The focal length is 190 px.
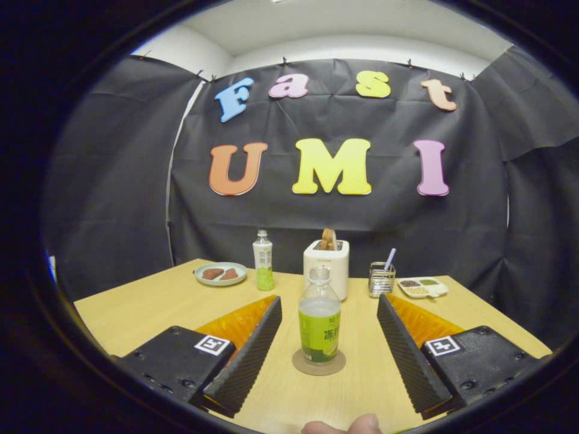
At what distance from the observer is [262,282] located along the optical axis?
0.586 metres

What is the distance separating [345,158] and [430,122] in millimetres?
468

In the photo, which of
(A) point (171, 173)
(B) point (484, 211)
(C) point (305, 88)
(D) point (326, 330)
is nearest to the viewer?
(D) point (326, 330)

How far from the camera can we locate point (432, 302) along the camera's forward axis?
0.389 meters

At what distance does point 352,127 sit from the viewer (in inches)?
28.17

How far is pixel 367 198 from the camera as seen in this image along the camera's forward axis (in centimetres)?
70.8

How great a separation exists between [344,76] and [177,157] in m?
1.062

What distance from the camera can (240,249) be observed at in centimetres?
87.5

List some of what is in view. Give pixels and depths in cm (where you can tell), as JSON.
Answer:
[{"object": "white divided dish", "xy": [423, 287], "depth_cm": 47.5}, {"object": "clear plastic bottle", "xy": [319, 322]}, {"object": "white toaster", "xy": [339, 262], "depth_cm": 48.4}, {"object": "small wire holder", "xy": [381, 279]}, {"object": "light wooden table", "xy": [140, 313]}, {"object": "pale green plate", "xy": [220, 273], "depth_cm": 68.6}]

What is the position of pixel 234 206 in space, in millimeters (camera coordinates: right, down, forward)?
(-256, -56, 877)

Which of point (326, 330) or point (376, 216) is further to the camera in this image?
point (376, 216)

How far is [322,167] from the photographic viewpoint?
29.95 inches

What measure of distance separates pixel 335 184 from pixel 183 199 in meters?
0.805

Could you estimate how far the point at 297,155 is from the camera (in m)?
0.793

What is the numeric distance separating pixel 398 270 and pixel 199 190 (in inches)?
40.88

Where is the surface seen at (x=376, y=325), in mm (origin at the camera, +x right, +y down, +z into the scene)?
(183, 291, 347)

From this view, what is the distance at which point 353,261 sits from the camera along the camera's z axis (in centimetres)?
73.7

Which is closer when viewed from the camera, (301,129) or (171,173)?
(301,129)
